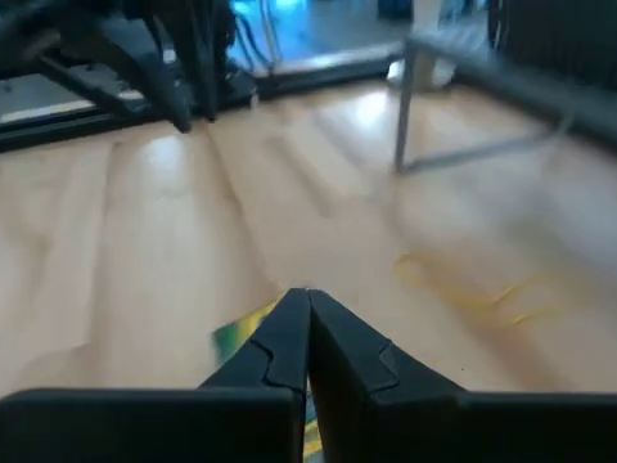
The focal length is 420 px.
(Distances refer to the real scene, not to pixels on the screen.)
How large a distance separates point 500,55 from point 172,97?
22.4 cm

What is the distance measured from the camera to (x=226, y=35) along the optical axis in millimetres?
581

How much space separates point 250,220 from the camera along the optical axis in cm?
39.6

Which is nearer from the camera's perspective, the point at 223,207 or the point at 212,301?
the point at 212,301

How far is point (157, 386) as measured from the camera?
253 mm

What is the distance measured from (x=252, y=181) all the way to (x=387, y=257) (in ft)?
0.603

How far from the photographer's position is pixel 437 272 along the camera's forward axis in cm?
32.8

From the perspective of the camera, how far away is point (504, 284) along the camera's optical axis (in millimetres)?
314

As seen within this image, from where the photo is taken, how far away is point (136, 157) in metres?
0.520

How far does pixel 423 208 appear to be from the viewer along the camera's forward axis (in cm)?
39.9

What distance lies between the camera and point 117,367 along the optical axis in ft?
0.870

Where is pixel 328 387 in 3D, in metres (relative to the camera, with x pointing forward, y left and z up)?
(0.081, -0.004, -0.030)

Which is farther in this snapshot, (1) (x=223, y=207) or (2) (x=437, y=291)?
(1) (x=223, y=207)

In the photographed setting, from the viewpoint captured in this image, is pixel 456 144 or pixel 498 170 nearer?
pixel 498 170

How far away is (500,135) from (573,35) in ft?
0.960

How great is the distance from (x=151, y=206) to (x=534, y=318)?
13.86 inches

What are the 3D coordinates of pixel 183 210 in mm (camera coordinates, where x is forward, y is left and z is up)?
(416, 128, 22)

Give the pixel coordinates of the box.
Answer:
(238, 337)
